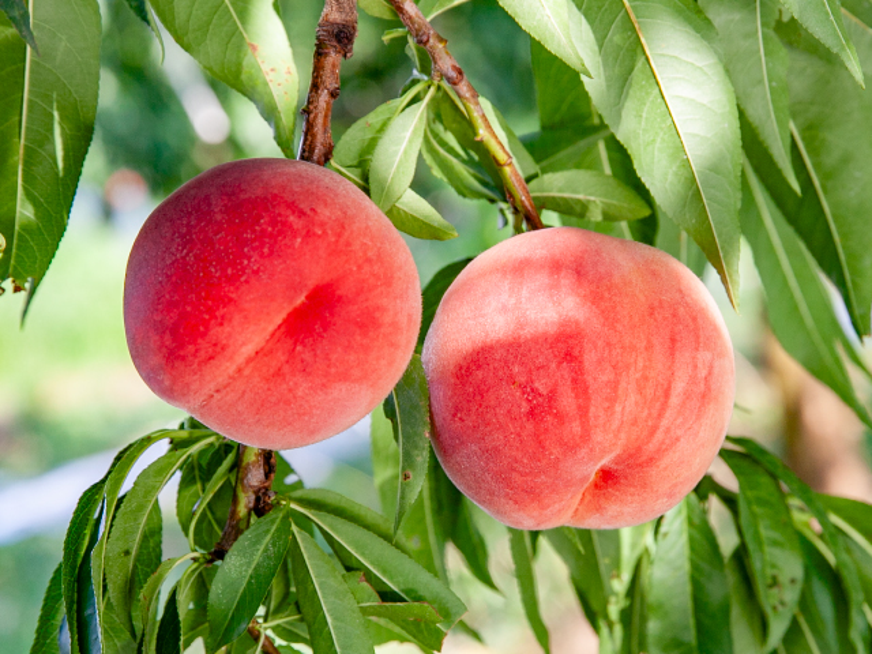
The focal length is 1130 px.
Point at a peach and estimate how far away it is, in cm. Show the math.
Location: (578, 380)
Edges: (425, 369), (733, 391)
Size in pixels = √((733 - 425)² + (391 - 369)²) = 309 px
True size ≈ 7.5 cm
Distance = focal length · true size / size in pixels = 1130 · 7.5 / 309 = 27.4 cm
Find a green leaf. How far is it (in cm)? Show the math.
Location: (769, 544)
Edges: (747, 455), (782, 636)
Size in pixels = √((782 - 747)² + (636 - 455)²) = 184 px
True size ≈ 6.0 cm
Distance = focal length · true size / size in pixels = 1130 · 6.0 / 184 = 36.8 cm
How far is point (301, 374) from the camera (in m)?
0.247
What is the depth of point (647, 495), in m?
0.282
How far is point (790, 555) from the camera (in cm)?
36.6
